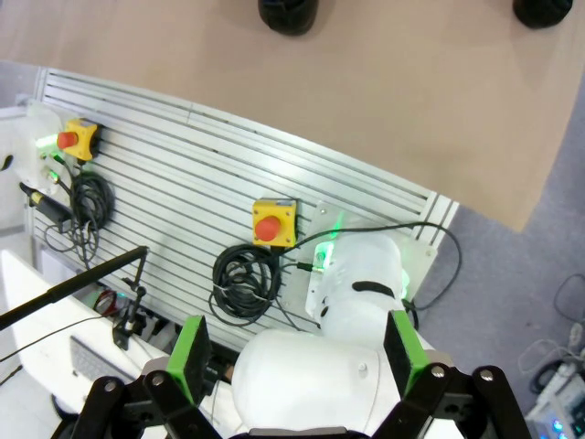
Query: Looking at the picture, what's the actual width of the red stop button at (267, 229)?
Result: The real-world width of the red stop button at (267, 229) is close to 4.0 centimeters.
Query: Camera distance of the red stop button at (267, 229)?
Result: Relative to the camera, the red stop button at (267, 229) sits at a depth of 53.5 centimeters.
